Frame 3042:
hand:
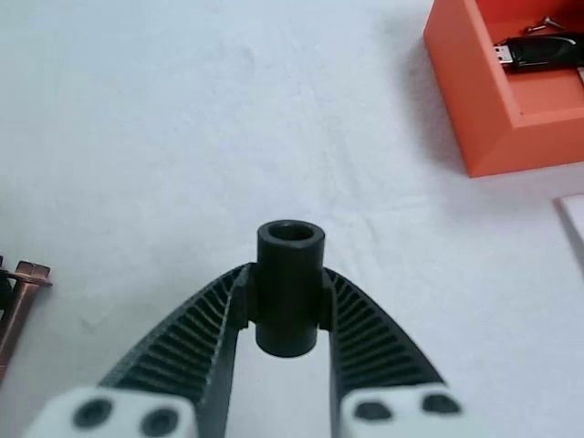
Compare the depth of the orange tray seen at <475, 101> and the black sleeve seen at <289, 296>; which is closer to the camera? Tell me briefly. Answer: The black sleeve.
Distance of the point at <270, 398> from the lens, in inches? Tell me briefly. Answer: Close to 7.4 inches.
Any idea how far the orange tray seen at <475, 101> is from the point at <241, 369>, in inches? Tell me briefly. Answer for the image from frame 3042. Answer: About 6.9 inches, straight-line.
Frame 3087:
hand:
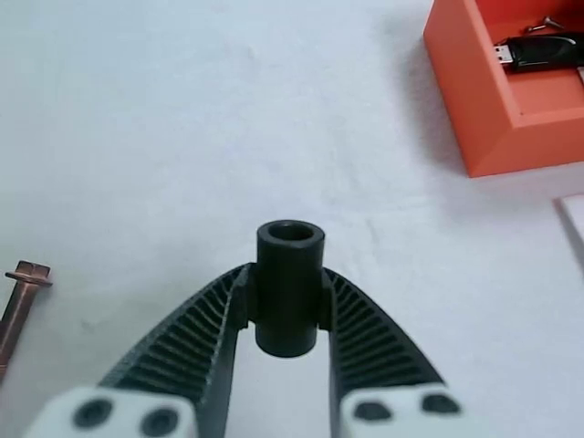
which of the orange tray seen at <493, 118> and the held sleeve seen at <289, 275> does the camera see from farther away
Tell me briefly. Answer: The orange tray.
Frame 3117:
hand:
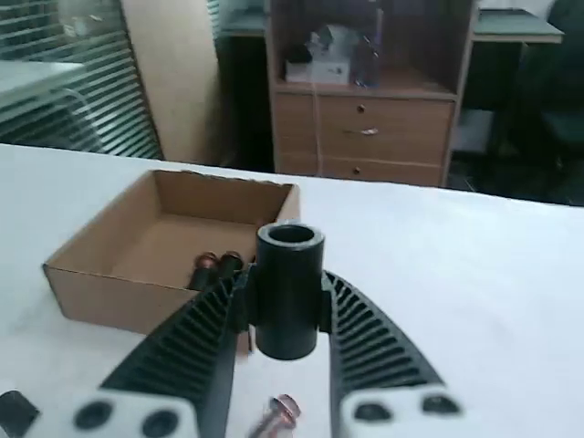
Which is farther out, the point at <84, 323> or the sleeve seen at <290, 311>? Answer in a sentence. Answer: The point at <84, 323> sits farther back.
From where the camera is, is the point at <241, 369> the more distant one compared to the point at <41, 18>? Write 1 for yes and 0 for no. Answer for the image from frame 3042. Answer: 0
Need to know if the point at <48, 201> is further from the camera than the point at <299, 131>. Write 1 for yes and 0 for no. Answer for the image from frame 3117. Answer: 0
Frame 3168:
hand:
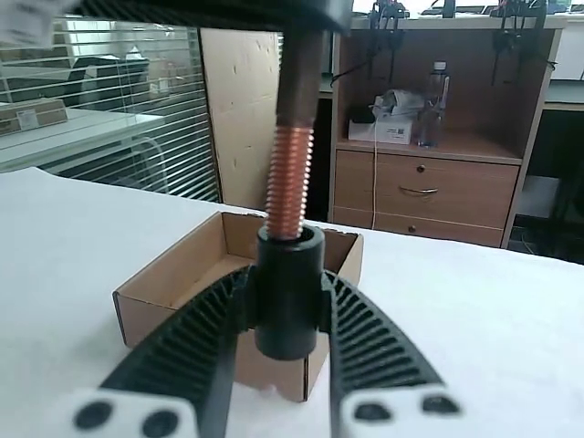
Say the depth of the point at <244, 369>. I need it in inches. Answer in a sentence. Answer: It's roughly 11.1 inches from the lens.
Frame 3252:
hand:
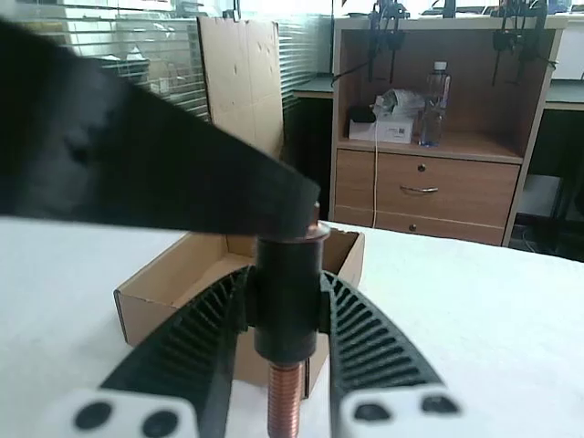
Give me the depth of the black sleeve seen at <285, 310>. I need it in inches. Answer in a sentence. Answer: The depth is 4.9 inches.
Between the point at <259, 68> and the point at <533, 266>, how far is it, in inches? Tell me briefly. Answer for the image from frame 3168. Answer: ~63.0 inches
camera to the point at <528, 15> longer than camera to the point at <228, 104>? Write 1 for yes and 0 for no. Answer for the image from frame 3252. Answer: 0
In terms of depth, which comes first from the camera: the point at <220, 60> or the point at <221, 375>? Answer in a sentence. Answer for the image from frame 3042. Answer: The point at <221, 375> is closer to the camera.
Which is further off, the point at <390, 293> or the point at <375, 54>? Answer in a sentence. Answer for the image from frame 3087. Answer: The more distant is the point at <375, 54>.
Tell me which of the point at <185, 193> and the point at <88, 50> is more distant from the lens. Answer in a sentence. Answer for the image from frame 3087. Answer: The farther one is the point at <88, 50>.
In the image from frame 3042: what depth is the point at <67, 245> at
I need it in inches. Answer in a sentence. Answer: It's about 8.5 inches away.
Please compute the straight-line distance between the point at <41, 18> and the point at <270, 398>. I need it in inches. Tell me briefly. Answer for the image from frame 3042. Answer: Around 11.1 inches, point to point.
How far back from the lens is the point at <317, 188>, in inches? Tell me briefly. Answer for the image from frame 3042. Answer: 8.9 inches or so.
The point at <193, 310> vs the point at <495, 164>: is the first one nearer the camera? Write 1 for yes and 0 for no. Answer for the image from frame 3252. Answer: 1
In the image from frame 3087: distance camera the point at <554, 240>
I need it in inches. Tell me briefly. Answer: Looks like 8.4 inches.
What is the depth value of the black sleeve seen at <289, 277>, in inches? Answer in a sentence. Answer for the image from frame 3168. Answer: I'd estimate 4.8 inches.
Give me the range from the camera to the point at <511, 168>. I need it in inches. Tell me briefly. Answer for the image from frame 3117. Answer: Estimated at 82.2 inches.
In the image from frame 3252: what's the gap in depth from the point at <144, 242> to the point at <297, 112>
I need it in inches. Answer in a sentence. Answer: The point at <297, 112> is 67.8 inches farther back.
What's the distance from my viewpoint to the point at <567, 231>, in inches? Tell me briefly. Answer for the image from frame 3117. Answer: 16.5 inches or so.
